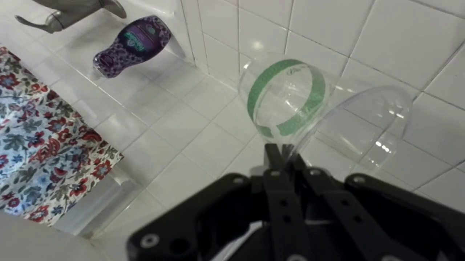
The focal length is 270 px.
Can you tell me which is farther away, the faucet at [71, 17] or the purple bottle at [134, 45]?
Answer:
I think the faucet.
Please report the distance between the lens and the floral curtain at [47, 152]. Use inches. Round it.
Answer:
The depth is 22 in.
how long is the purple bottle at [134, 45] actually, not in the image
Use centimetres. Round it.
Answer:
22 cm or so.
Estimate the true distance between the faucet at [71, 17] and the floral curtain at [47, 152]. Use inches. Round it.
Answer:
They're about 20 in apart.
